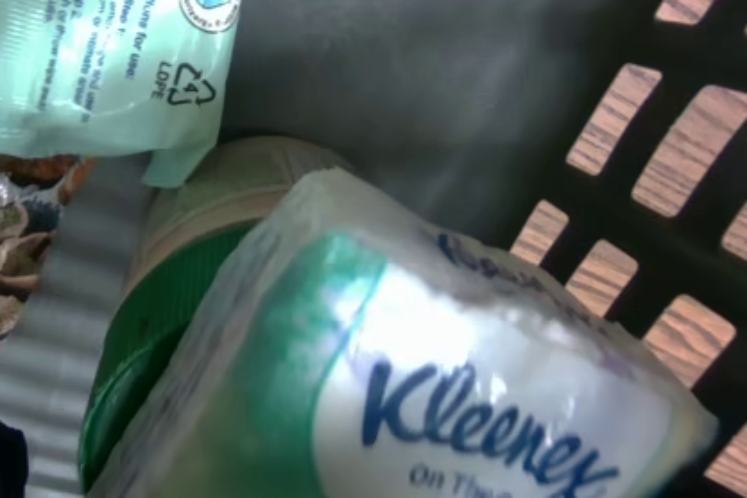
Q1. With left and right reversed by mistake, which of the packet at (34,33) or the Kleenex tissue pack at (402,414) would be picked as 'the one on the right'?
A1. the packet

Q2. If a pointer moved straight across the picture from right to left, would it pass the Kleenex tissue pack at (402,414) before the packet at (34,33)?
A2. yes

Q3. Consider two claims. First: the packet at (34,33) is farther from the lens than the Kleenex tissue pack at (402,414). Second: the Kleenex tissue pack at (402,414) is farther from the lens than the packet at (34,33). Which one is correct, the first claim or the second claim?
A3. the first claim

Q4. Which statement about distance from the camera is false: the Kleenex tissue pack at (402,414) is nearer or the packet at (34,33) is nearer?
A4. the packet is nearer

